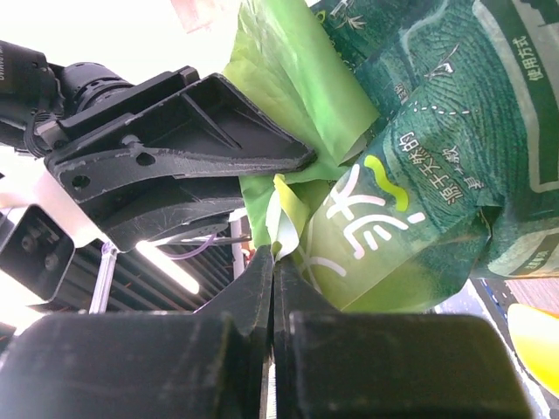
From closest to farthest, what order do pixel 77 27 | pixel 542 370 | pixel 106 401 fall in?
pixel 106 401
pixel 542 370
pixel 77 27

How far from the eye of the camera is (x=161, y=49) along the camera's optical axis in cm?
70.9

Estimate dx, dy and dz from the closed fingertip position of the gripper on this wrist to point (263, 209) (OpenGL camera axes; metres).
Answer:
(-0.006, 0.018, -0.016)

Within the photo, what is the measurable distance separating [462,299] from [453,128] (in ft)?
1.87

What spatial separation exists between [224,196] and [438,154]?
114 mm

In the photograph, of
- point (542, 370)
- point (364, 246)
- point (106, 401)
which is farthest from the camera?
point (542, 370)

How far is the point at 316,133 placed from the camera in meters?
0.18

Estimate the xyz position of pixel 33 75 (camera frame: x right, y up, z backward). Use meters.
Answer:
(-0.150, 0.081, -0.205)

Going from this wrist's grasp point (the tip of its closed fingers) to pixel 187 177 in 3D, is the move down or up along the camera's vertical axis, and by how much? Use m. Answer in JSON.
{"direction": "up", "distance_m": 0.035}

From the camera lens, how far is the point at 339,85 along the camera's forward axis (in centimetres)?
15.1

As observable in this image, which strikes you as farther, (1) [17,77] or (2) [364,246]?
(1) [17,77]

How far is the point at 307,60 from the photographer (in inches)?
6.27

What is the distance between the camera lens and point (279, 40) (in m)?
0.17

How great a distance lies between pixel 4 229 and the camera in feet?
0.55

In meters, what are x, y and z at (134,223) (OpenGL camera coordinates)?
(-0.083, -0.008, -0.194)

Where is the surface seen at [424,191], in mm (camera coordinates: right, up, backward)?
(47, 6, -111)

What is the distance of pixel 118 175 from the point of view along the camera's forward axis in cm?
17.0

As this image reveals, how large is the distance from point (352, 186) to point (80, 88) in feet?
0.66

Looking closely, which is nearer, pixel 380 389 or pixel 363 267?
pixel 380 389

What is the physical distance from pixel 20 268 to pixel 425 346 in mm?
202

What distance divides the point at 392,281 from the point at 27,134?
232 mm

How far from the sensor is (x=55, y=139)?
0.17 metres

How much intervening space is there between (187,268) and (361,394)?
301.0cm

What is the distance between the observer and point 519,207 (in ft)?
0.34

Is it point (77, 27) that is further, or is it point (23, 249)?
point (77, 27)

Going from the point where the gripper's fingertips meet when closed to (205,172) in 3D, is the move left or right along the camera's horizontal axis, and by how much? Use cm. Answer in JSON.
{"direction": "left", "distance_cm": 3.5}

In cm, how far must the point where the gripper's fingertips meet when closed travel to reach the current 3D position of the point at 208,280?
305.1
